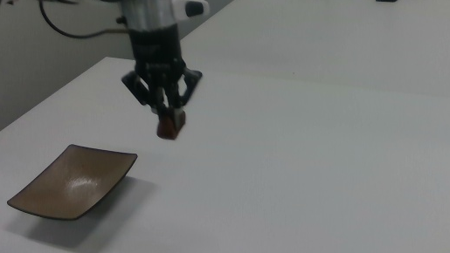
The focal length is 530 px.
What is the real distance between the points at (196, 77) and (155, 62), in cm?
6.8
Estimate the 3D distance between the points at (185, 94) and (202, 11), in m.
0.135
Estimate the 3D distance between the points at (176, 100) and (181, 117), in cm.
3.5
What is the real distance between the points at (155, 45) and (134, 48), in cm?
4.0
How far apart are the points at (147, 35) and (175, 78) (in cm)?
8.5
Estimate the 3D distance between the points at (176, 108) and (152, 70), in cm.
7.3
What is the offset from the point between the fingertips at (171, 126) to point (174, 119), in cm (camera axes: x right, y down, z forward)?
0.9, -1.4, -2.1
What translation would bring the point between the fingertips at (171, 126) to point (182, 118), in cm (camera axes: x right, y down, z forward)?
2.0, -1.5, -1.1
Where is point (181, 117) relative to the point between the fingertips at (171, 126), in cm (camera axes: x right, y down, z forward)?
1.9, -1.7, -1.4
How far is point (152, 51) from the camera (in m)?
0.808
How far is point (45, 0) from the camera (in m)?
0.772
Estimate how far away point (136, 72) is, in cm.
85.8
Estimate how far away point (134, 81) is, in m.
0.866
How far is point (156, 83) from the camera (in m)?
0.858
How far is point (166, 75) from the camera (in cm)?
83.9
